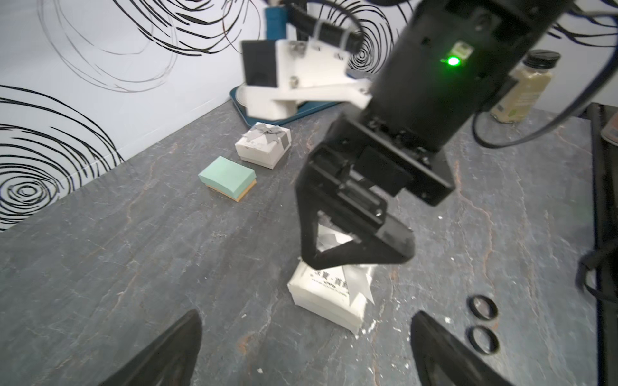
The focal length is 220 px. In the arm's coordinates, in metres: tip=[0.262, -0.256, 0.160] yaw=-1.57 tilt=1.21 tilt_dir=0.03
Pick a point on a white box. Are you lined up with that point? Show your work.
White box: pixel (262, 150)
Spot straight below the gripper: (320, 364)
Gap right in the picture ~ -0.085 m
Gap up in the picture ~ 0.273 m
Picture right, in the arm's axes = (cos(yaw), sin(yaw)) = (cos(-1.57), sin(-1.57)) = (0.001, -1.000)
Picture up, in the arm's axes = (-sin(yaw), cos(yaw)) = (1.000, 0.001)
Move = gap right * picture right + gap up * picture up = -0.085 * (0.001, -1.000) + 0.273 * (1.000, 0.001) = (0.273, 0.085) m
New position = tip + move = (0.262, -0.256) + (0.273, 0.085) = (0.535, -0.171) m
Length of the move = sqrt(0.273**2 + 0.085**2) = 0.286 m
Lined up (within 0.02 m)? 0.286 >= 0.02, so no
